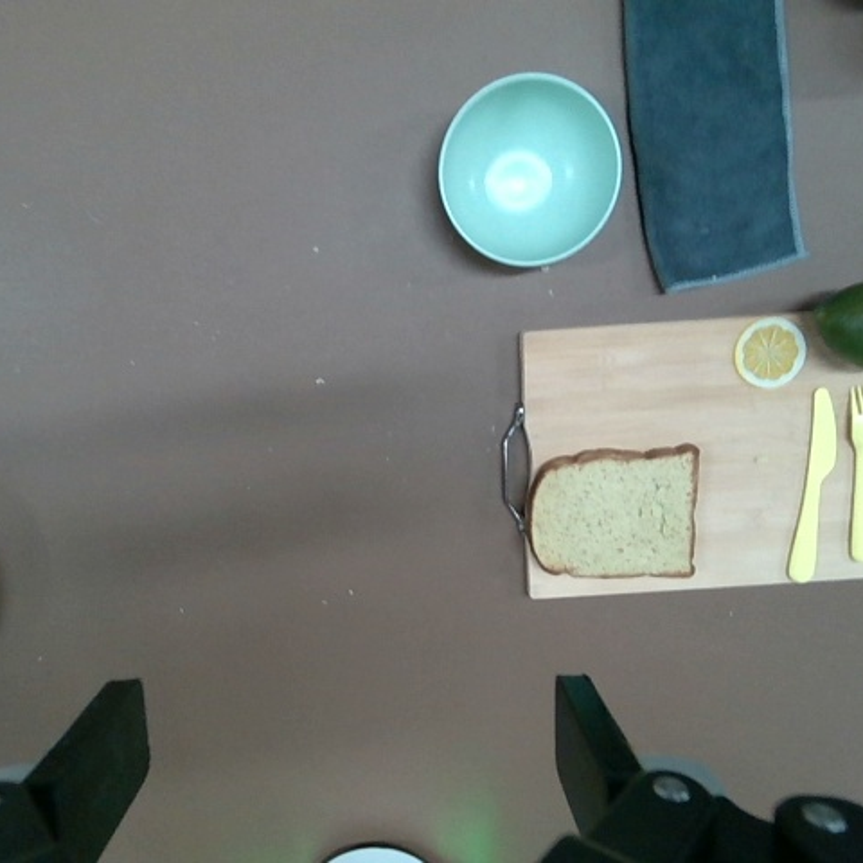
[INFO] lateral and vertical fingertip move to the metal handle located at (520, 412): Right: 119 millimetres and up: 28 millimetres
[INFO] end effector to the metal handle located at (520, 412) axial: 432 millimetres
